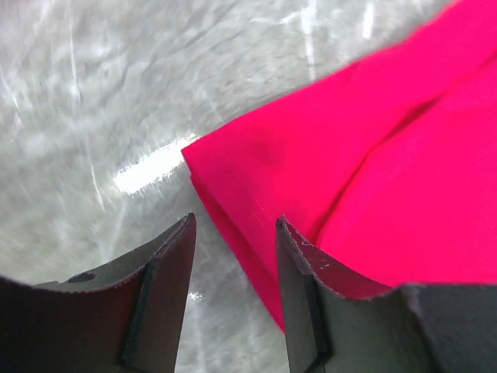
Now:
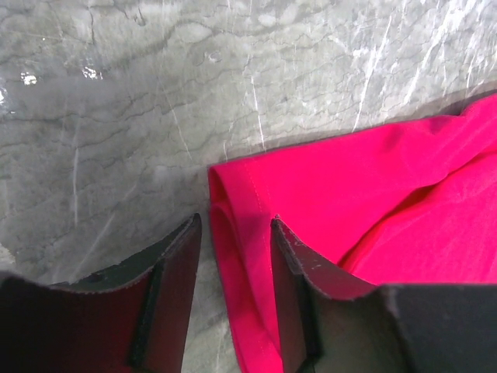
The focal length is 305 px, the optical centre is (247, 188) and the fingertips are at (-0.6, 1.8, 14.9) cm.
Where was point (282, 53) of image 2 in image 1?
[213, 50]
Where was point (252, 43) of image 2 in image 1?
[185, 54]
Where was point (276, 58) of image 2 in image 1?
[208, 56]
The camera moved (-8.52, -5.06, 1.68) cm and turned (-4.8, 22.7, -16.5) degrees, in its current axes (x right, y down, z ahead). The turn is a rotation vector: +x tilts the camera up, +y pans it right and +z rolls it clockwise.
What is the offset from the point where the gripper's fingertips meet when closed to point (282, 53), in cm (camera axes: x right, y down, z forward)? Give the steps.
Same point in image 1: (213, 50)
Lens distortion: small
Without the rotation = (213, 50) rotated by (4.8, -22.7, 16.5) degrees = (129, -23)
Shift in x = 129 - 282 = -153 px
Pixels from centre = 129 - 247 = -118 px
Depth = (focal length * move right - pixels from centre * move ahead) / shift = (305 * (-8.52) - (-118) * 1.68) / (-153) = (-2598.6 - (-198.24)) / (-153) = -2400.36 / (-153) = 15.7 cm
Right of the camera = (x - centre x) * depth / focal length = (282 - 247) * 15.7 / 305 = 1.8 cm
Down from the camera = (y - centre y) * depth / focal length = (53 - 188) * 15.7 / 305 = -6.9 cm
Offset = (right, down, depth) - fingertips = (1.8, -6.9, 15.7) - (-0.6, 1.8, 14.9) = (2.4, -8.7, 0.8) cm
Between the fingers? no
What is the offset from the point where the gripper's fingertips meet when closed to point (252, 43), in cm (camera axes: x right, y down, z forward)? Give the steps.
Same point in image 1: (185, 54)
Lens distortion: small
Without the rotation = (185, 54) rotated by (4.8, -22.7, 16.5) degrees = (93, -36)
Shift in x = 93 - 252 = -159 px
Pixels from centre = 93 - 247 = -154 px
Depth = (focal length * move right - pixels from centre * move ahead) / shift = (305 * (-8.52) - (-154) * 1.68) / (-159) = (-2598.6 - (-258.72)) / (-159) = -2339.88 / (-159) = 14.7 cm
Right of the camera = (x - centre x) * depth / focal length = (252 - 247) * 14.7 / 305 = 0.2 cm
Down from the camera = (y - centre y) * depth / focal length = (43 - 188) * 14.7 / 305 = -7.0 cm
Offset = (right, down, depth) - fingertips = (0.2, -7.0, 14.7) - (-0.6, 1.8, 14.9) = (0.8, -8.8, -0.2) cm
Between the fingers? no
